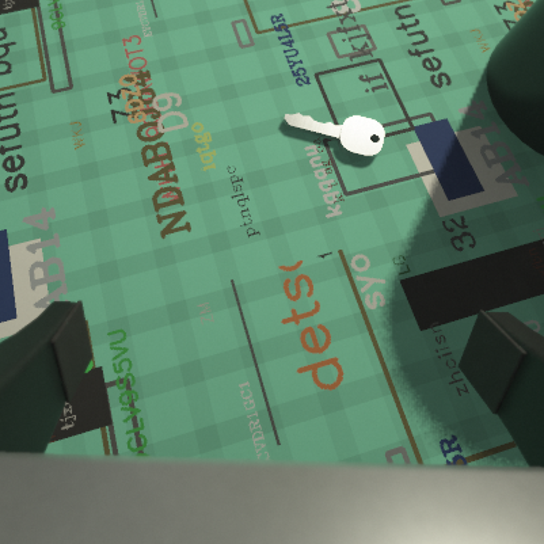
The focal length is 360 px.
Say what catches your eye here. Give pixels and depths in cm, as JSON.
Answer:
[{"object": "key", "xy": [345, 134], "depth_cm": 15.5}]

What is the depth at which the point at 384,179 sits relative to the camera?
156mm

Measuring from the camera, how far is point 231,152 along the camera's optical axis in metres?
0.15

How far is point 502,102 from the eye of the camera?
16.6 centimetres

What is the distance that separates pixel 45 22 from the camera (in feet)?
0.50

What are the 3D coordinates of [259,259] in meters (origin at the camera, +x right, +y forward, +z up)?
(-0.006, 0.143, 0.005)

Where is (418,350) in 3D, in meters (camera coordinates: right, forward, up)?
(0.052, 0.143, -0.028)

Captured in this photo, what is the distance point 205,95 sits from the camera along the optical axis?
0.15m

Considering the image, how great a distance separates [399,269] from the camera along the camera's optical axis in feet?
0.49

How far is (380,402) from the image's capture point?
0.14 m

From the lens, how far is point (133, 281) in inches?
5.30

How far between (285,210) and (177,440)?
0.09 metres
